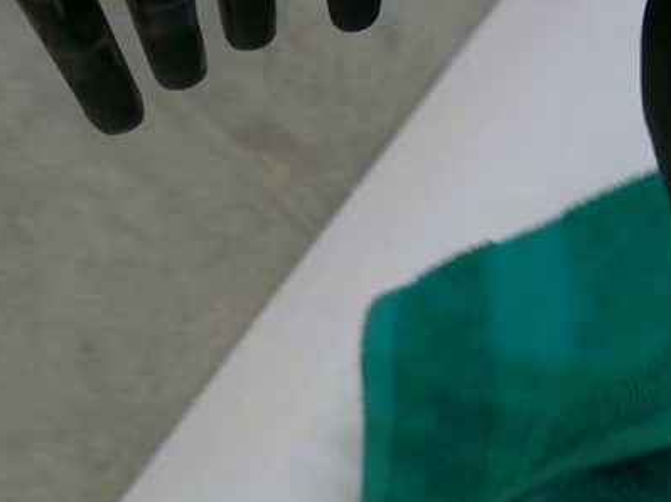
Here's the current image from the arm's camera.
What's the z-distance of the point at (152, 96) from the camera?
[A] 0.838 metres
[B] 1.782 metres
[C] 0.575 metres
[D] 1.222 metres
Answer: C
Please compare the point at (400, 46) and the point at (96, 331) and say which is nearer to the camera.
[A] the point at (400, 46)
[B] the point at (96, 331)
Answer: B
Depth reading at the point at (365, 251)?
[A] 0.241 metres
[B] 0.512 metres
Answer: B
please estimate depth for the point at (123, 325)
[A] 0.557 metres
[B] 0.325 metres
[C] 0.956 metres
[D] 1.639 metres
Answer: A
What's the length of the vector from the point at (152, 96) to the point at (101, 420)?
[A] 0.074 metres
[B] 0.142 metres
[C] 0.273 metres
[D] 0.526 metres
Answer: C
